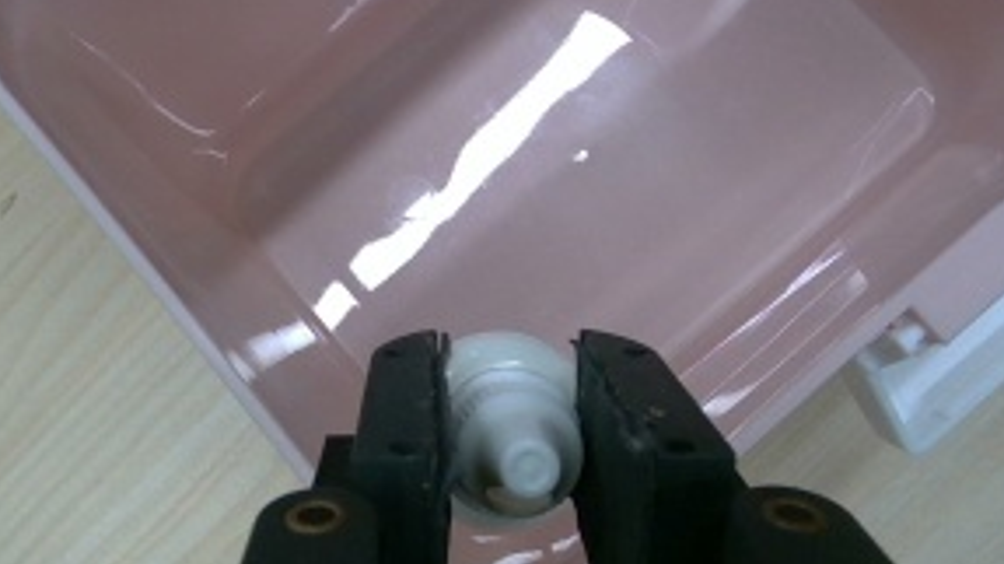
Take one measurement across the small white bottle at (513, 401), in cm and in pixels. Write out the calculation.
Physical size ≈ 2.3 cm
Edges: (510, 333), (520, 515)
Size in pixels = √((520 - 510)² + (515 - 333)²) = 182 px
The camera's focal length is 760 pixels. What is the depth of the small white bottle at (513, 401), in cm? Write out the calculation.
Distance from the camera = focal length · physical size / size in pixels = 760 · 2.3 / 182 = 9.6 cm
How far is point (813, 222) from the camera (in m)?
0.249
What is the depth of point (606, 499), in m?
0.083
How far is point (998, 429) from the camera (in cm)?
23.8
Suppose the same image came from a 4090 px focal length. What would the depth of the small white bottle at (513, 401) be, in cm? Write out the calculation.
Distance from the camera = focal length · physical size / size in pixels = 4090 · 2.3 / 182 = 51.7 cm
